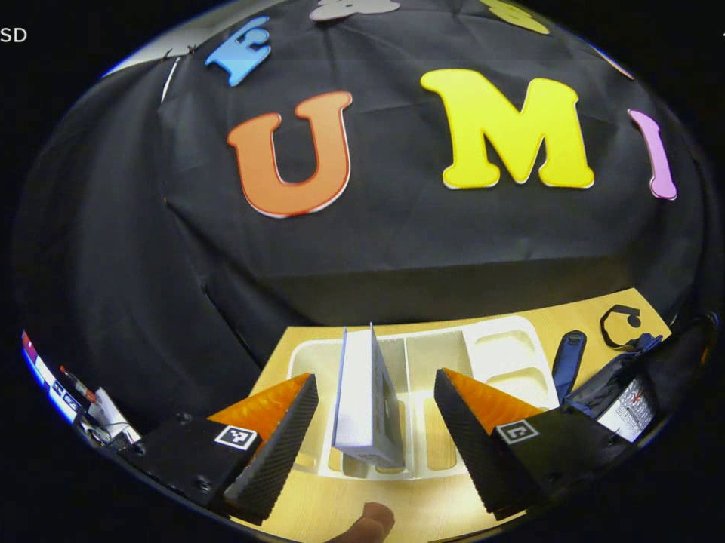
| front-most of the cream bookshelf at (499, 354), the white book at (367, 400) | the white book |
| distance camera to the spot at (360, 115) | 13.5 in |
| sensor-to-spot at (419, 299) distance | 19.6 in |
